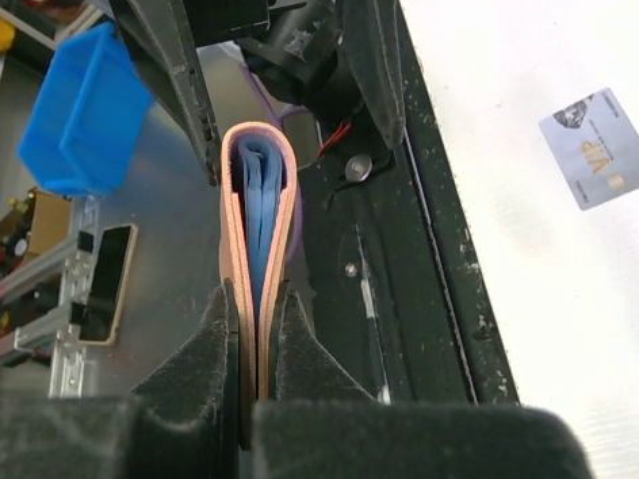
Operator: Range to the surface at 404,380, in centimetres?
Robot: Approximately 42.8 centimetres.
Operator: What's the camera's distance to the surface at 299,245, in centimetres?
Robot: 53.6 centimetres or so.
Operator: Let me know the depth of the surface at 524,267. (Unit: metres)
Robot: I'd estimate 0.399 metres.
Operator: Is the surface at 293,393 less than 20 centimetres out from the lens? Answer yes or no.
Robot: yes
